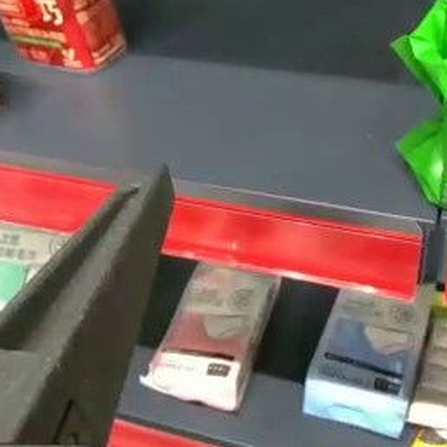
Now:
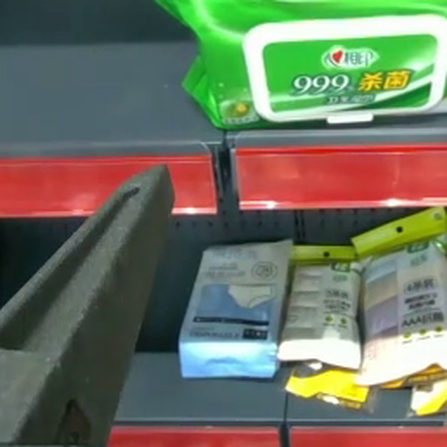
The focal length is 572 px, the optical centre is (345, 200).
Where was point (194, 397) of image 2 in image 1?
[315, 439]
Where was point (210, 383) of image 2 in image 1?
[331, 427]
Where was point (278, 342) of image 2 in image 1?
[410, 400]
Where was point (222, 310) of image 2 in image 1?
[355, 352]
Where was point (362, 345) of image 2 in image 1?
out of view
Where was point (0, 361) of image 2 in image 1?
on the gripper
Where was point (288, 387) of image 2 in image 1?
out of view
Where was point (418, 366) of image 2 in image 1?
out of view
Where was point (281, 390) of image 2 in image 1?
out of view
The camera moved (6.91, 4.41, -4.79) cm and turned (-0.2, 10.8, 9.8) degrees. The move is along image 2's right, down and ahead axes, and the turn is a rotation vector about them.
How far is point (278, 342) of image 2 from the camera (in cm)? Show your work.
Same point in image 1: (410, 400)
Lens distortion: small
With the camera's turn undone = (410, 400) rotated by (0.2, -10.8, -9.8) degrees = (335, 391)
Disparity in x = 335 − 278 = 57 px
Pixels from centre = 335 − 345 = -10 px
Depth = (focal length × move right − pixels from centre × move ahead) / disparity = (572 × 6.91 − (-10) × (-4.79)) / 57 = (3952.52 − 47.9) / 57 = 3904.62 / 57 = 68.5 cm
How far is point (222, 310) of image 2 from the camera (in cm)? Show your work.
Same point in image 1: (355, 352)
Lens distortion: small
With the camera's turn undone = (355, 352) rotated by (0.2, -10.8, -9.8) degrees = (273, 357)
Disparity in x = 273 − 222 = 51 px
Pixels from centre = 273 − 345 = -72 px
Depth = (focal length × move right − pixels from centre × move ahead) / disparity = (572 × 6.91 − (-72) × (-4.79)) / 51 = (3952.52 − 344.88) / 51 = 3607.64 / 51 = 70.7 cm
